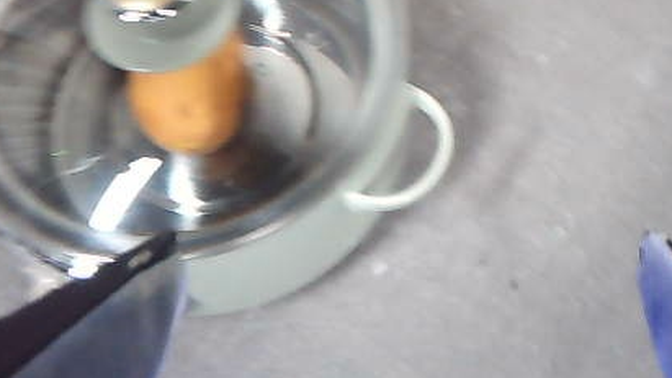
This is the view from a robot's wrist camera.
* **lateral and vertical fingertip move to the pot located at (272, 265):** Left: 7.2 cm and down: 14.0 cm.
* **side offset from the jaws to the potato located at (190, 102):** Left: 12.2 cm.
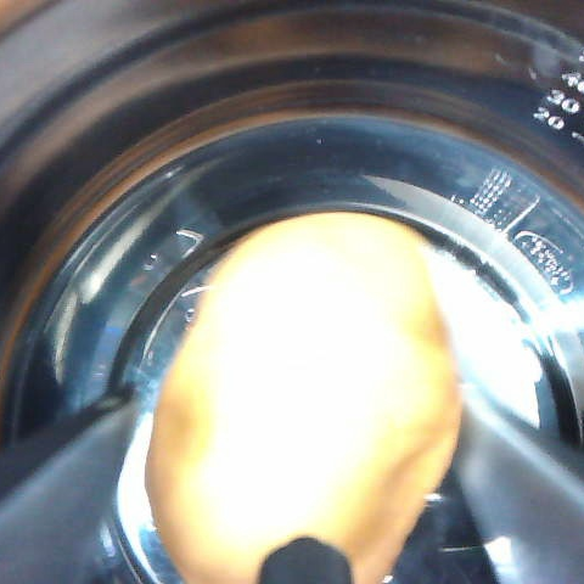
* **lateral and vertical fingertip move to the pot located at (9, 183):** Left: 6.6 cm and up: 5.0 cm.
